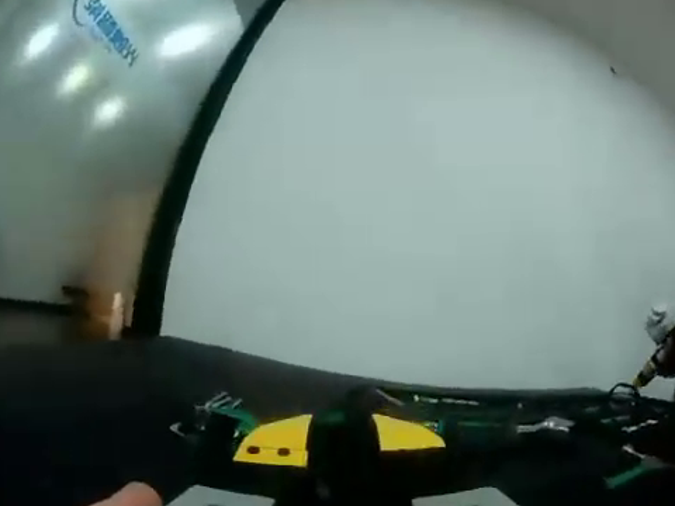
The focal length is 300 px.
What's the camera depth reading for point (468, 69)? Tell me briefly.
About 77.4cm.
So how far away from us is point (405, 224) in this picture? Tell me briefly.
Point (405, 224) sits about 66.7cm away.
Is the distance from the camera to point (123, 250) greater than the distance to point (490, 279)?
No
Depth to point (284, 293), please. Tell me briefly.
About 64.3cm from the camera.
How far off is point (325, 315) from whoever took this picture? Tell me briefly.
The camera is 63.1cm from point (325, 315).
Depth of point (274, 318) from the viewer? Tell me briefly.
It's 63.3cm away.
